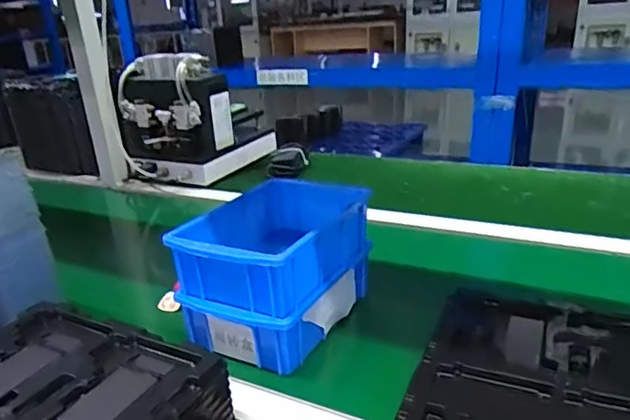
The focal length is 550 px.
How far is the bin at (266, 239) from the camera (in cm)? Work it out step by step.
Edges: (178, 292), (370, 192)
Physical size ≈ 22.0 cm
Apparent size = √((370 − 178)² + (292 − 192)²) = 216 px
Depth = focal length × physical size ÷ apparent size = 550 × 22.0 ÷ 216 = 56.0 cm
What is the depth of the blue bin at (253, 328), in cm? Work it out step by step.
Edges: (187, 331), (366, 286)
Physical size ≈ 19.5 cm
Apparent size = √((366 − 187)² + (331 − 286)²) = 185 px
Depth = focal length × physical size ÷ apparent size = 550 × 19.5 ÷ 185 = 58.0 cm
